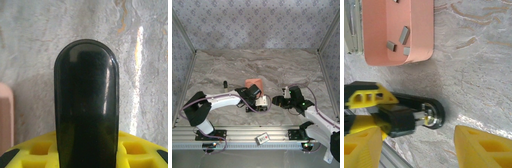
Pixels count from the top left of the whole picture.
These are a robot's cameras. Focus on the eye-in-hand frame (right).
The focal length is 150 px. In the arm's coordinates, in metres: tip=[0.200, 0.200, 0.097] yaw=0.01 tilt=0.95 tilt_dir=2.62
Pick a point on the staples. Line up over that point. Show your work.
Staples: at (404, 35)
Going straight down, the gripper lands at: (482, 111)
Error right in the image ≈ -0.112 m
Error up in the image ≈ 0.098 m
Image right, in the arm's axes = (cos(yaw), sin(yaw)) = (cos(0.01), sin(0.01)) = (1.000, 0.010)
Image up, in the arm's axes = (-sin(yaw), cos(yaw)) = (-0.010, 1.000)
Move = error right × image right + error up × image up = -0.112 × (1.000, 0.010) + 0.098 × (-0.010, 1.000) = (-0.113, 0.097) m
Target = tip + move = (0.200, 0.200) + (-0.113, 0.097) = (0.087, 0.297) m
Distance to move = √((-0.113)² + 0.097²) = 0.149 m
Already lined up (within 0.02 m)? 0.149 ≥ 0.02, so no
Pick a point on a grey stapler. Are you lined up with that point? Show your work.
Grey stapler: at (348, 28)
Going straight down, the gripper lands at: (482, 111)
Error right in the image ≈ -0.308 m
Error up in the image ≈ 0.154 m
Image right, in the arm's axes = (cos(yaw), sin(yaw)) = (cos(0.01), sin(0.01)) = (1.000, 0.010)
Image up, in the arm's axes = (-sin(yaw), cos(yaw)) = (-0.010, 1.000)
Move = error right × image right + error up × image up = -0.308 × (1.000, 0.010) + 0.154 × (-0.010, 1.000) = (-0.310, 0.151) m
Target = tip + move = (0.200, 0.200) + (-0.310, 0.151) = (-0.110, 0.351) m
Distance to move = √((-0.310)² + 0.151²) = 0.345 m
Lined up (within 0.02 m)? 0.345 ≥ 0.02, so no
